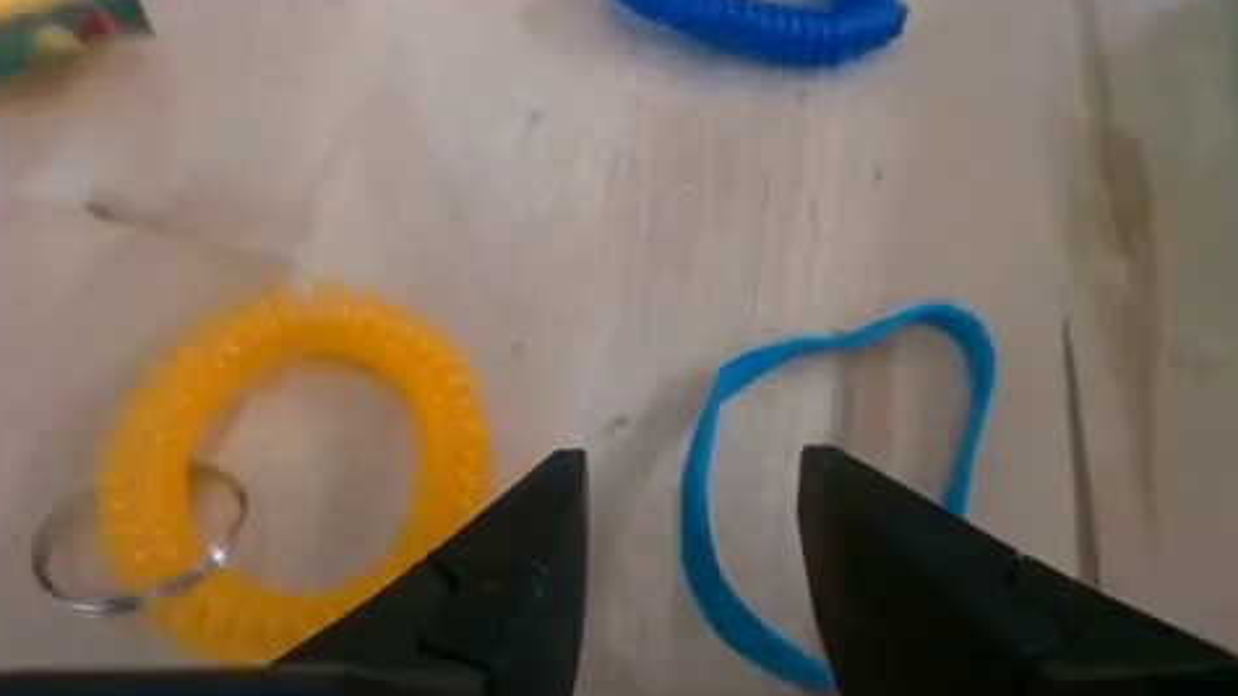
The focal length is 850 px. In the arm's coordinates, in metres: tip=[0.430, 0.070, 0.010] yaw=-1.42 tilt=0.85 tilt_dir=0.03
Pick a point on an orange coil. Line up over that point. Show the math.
Orange coil: pixel (293, 467)
Going straight down, the gripper lands at: (684, 538)
Error right in the picture ~ -0.056 m
Error up in the picture ~ 0.006 m
Picture right, in the arm's axes = (cos(yaw), sin(yaw)) = (cos(-1.42), sin(-1.42)) = (0.150, -0.989)
Picture up, in the arm's axes = (-sin(yaw), cos(yaw)) = (0.989, 0.150)
Move = error right * picture right + error up * picture up = -0.056 * (0.150, -0.989) + 0.006 * (0.989, 0.150) = (-0.002, 0.056) m
Goal = tip + move = (0.430, 0.070) + (-0.002, 0.056) = (0.428, 0.126) m
Length of the move = sqrt((-0.002)**2 + 0.056**2) = 0.056 m
Lined up already (within 0.02 m)? 0.056 >= 0.02, so no
